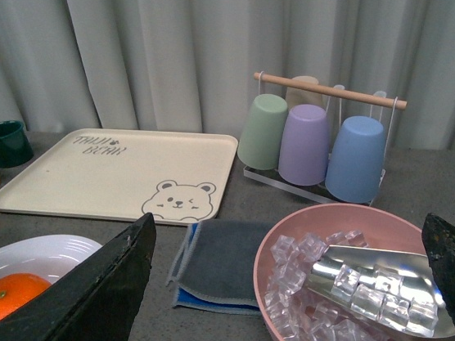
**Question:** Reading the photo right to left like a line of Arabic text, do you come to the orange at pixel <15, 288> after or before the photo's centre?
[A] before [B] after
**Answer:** [B]

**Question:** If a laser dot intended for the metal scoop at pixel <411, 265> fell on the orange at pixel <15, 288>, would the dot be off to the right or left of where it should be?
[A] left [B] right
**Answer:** [A]

